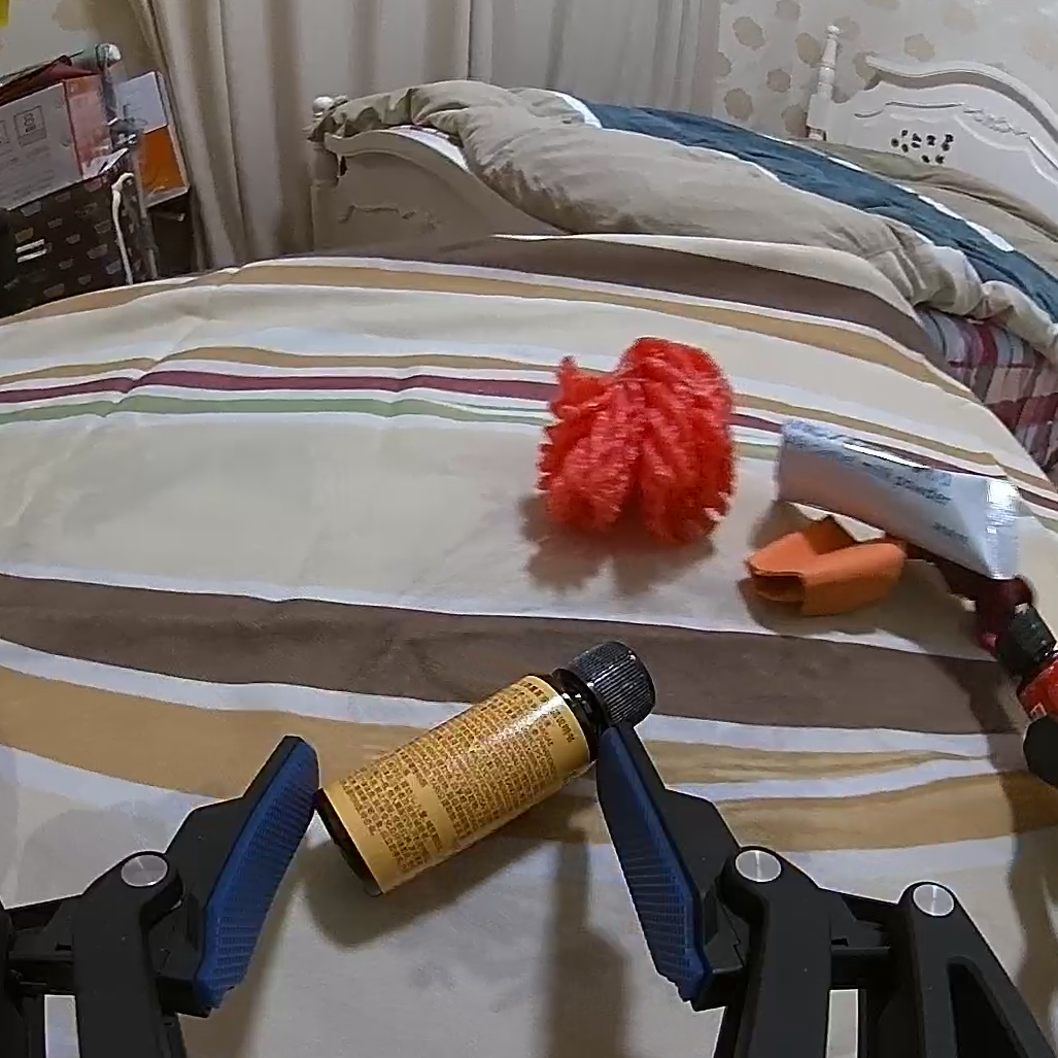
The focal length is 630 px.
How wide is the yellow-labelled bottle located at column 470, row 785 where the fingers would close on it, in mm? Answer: 22
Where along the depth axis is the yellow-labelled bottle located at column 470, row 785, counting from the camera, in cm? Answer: 10.9
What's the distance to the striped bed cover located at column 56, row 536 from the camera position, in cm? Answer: 18.8
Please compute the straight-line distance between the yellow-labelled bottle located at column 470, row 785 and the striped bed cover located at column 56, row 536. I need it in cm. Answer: 16.9
